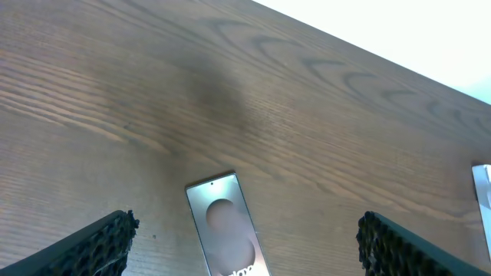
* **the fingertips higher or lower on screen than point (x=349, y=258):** higher
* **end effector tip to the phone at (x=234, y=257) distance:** 0.270 meters
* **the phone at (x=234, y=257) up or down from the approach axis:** down
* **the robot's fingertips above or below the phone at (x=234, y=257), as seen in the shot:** above
